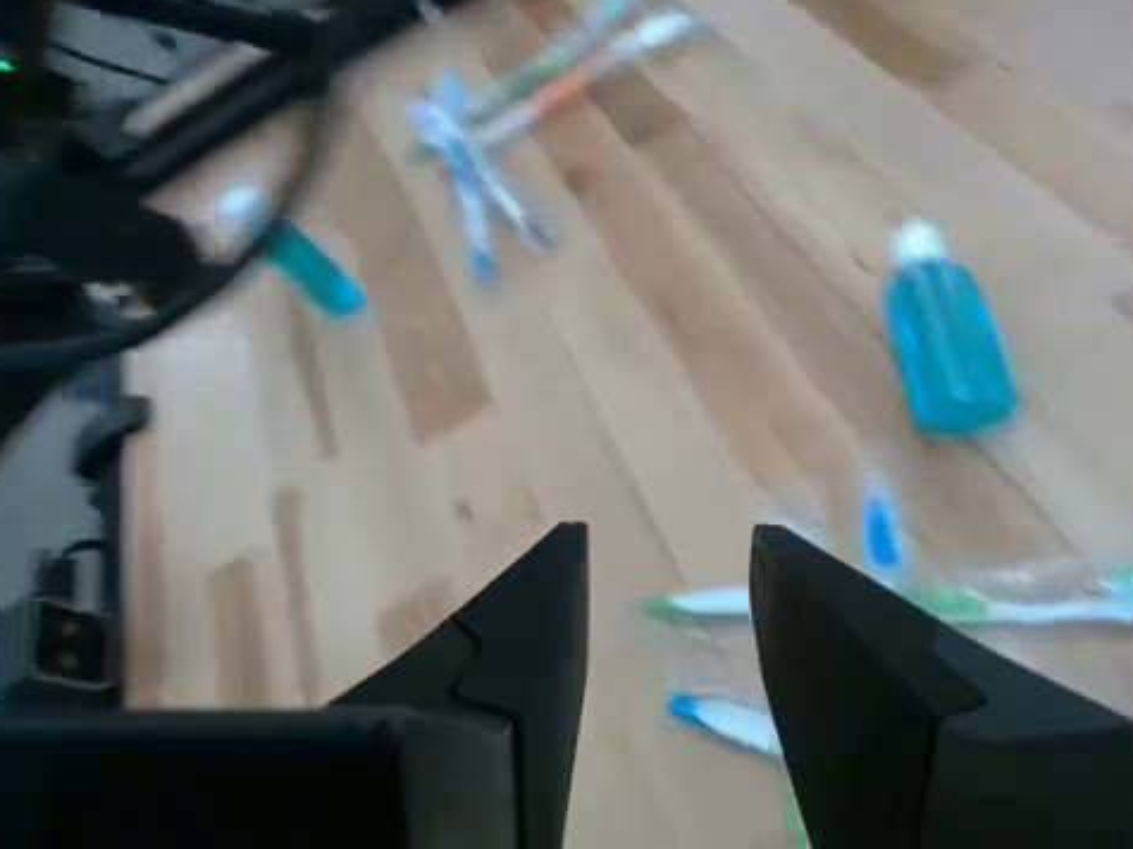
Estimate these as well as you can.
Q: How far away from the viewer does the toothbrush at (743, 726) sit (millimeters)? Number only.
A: 269
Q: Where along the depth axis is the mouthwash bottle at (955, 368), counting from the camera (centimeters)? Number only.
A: 29.0
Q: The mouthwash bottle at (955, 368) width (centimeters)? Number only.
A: 3.7
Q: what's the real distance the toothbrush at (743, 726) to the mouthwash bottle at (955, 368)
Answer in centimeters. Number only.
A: 15.3
